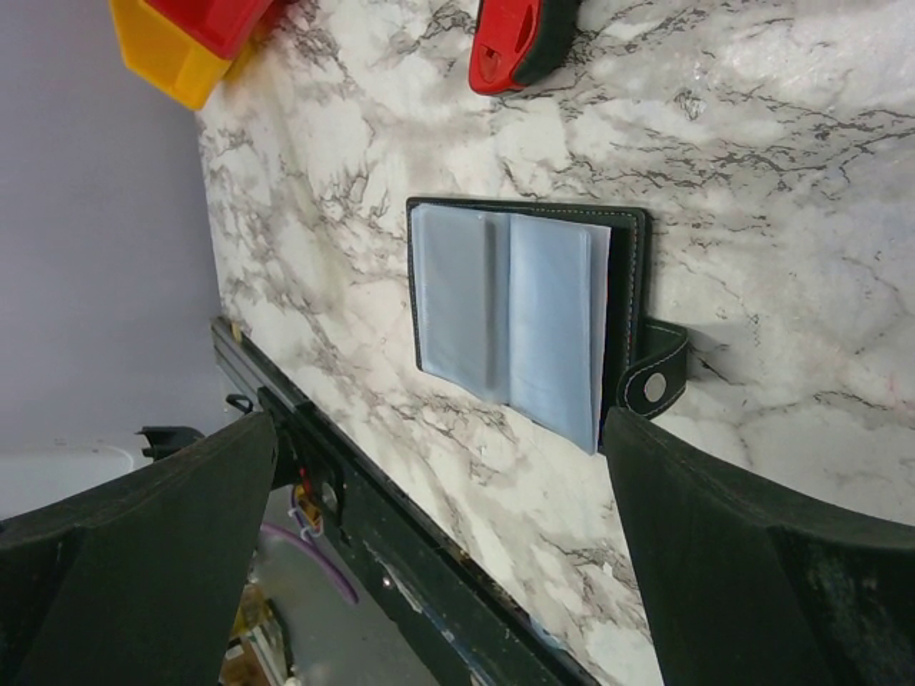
- Need the left-right offset of the card holder at (x=506, y=275) wrt the fingertips.
[A] 1.1 in left [B] 1.1 in right
- B
- Need the left-right offset of the strap wrt the fingertips.
[A] 2.8 in left [B] 2.8 in right
- B
- Along the gripper's pointing direction, would the card holder at (x=506, y=275) lie beyond a 2 in advance?
[A] Yes [B] No
- A
